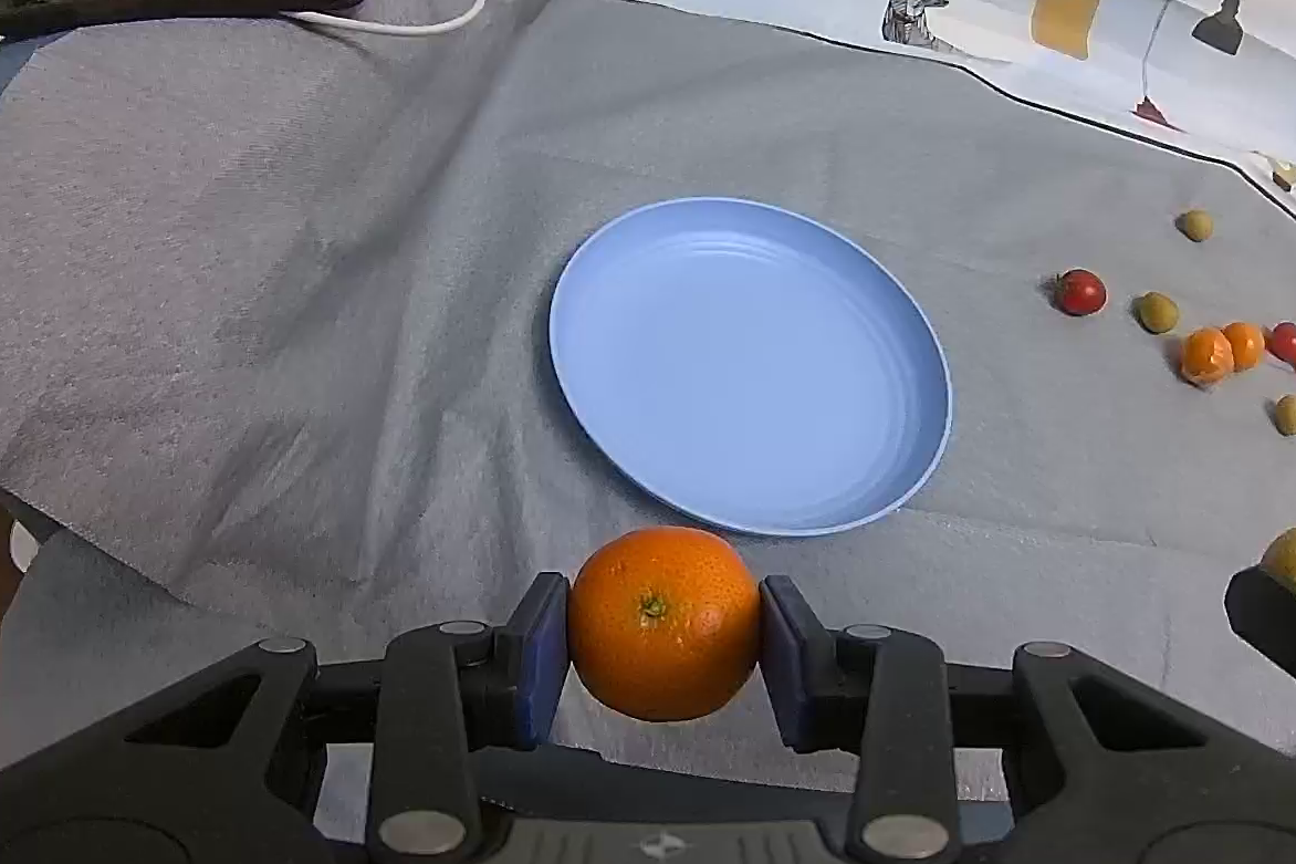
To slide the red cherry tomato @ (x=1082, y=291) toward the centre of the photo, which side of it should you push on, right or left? right
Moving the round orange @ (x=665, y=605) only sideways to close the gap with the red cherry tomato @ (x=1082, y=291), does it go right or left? right
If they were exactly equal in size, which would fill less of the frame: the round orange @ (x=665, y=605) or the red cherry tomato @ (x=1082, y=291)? the red cherry tomato
